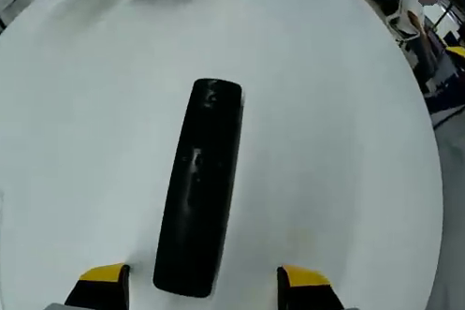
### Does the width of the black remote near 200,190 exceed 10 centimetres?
no

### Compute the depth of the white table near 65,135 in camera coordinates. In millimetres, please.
151 millimetres

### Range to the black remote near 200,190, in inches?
5.0 inches

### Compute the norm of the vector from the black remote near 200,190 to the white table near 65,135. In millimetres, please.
138 millimetres

